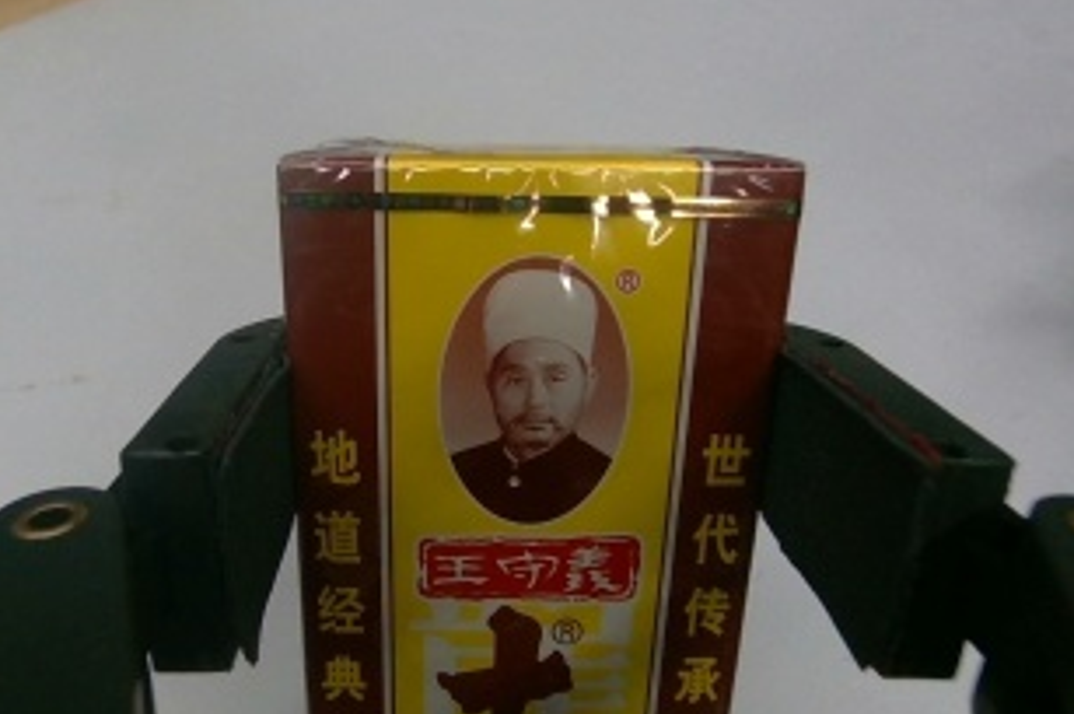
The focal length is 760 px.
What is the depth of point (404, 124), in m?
0.272
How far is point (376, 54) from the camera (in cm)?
29.5
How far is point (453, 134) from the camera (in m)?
0.268
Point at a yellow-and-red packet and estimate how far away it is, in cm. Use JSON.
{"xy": [537, 292], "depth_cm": 8.0}
